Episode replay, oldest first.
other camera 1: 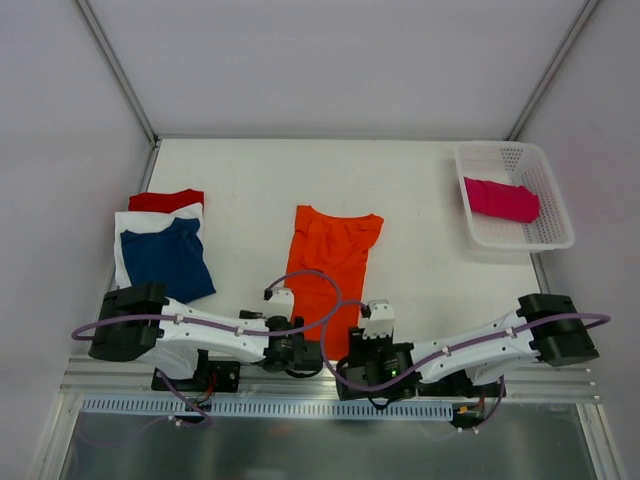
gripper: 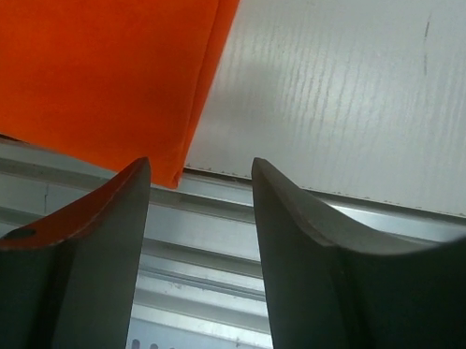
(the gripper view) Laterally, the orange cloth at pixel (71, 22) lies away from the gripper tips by 7 centimetres left.
